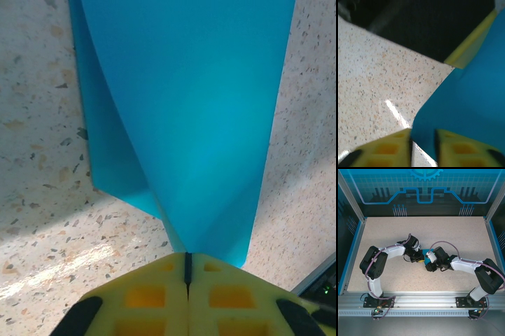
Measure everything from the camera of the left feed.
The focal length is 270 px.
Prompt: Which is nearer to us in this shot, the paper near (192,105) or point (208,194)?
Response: The paper near (192,105).

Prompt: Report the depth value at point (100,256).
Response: 11.6 centimeters.

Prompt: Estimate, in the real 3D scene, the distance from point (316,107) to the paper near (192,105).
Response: 11.0 centimeters.

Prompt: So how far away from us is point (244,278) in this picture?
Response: 7.0 centimeters.

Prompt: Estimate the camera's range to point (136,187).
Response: 10.9 centimeters.

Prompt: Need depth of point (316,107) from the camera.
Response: 17.3 centimeters.

